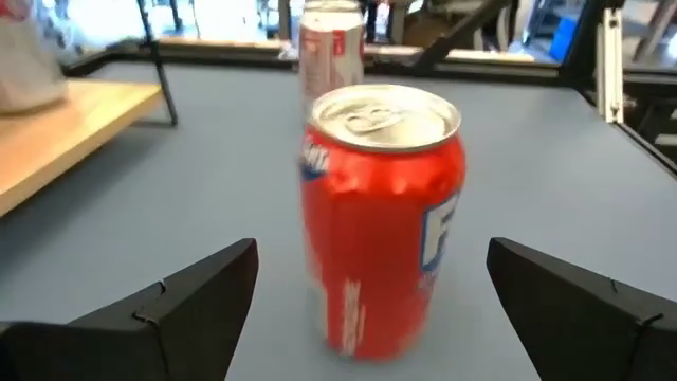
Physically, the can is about 5.0 inches in length.
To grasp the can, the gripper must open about 2.2 inches.
